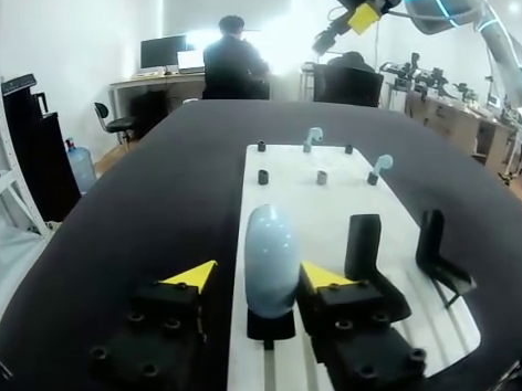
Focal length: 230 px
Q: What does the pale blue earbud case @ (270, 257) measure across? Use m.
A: 0.023 m
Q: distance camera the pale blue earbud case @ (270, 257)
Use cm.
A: 8.7 cm
